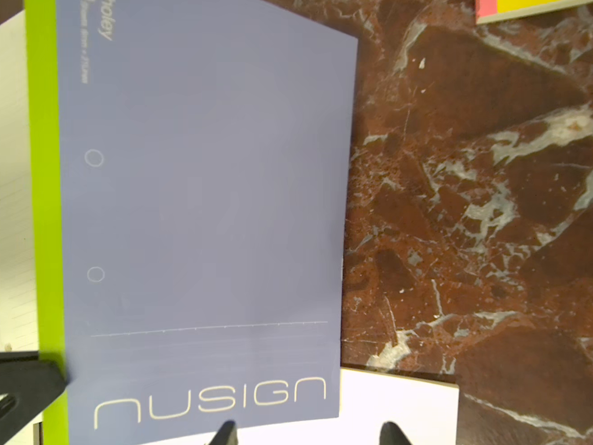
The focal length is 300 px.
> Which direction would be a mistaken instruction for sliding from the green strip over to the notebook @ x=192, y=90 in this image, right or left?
Left.
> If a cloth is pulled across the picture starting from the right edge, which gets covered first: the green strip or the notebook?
The notebook.
